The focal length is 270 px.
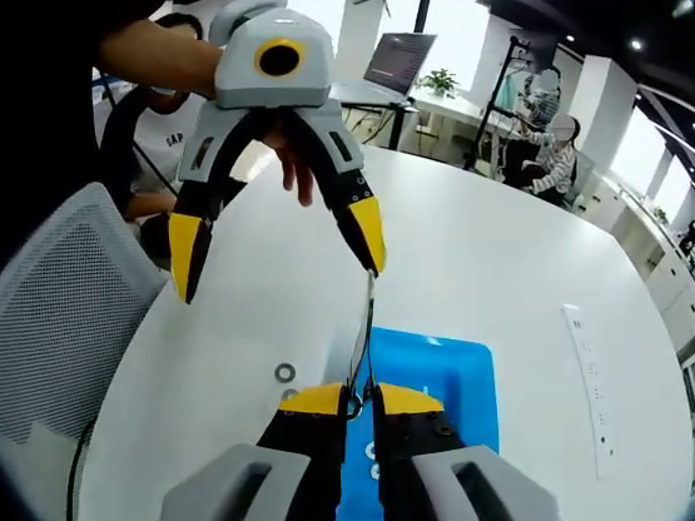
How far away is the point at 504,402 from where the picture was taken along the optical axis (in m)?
0.216

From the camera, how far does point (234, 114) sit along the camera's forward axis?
0.143 metres

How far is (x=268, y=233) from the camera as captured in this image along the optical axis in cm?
35.9

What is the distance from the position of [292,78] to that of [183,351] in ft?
0.837

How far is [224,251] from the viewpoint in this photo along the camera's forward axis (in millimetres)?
324

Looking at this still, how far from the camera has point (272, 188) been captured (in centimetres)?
44.7

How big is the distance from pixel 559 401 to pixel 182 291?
39.1cm

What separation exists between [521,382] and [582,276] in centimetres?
36.1

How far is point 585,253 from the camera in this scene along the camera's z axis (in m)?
0.471

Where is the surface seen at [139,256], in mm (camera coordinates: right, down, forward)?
(-246, -7, 242)

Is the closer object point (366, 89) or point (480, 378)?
point (480, 378)

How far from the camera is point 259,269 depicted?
1.017 ft

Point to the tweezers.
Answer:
[363, 336]

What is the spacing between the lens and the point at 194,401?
18.6cm

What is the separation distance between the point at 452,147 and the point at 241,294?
2735 mm

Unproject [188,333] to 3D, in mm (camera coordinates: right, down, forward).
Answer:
(-167, 75, 233)

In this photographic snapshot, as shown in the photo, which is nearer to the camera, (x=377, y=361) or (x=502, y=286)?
(x=377, y=361)

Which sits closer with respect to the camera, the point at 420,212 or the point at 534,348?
the point at 534,348
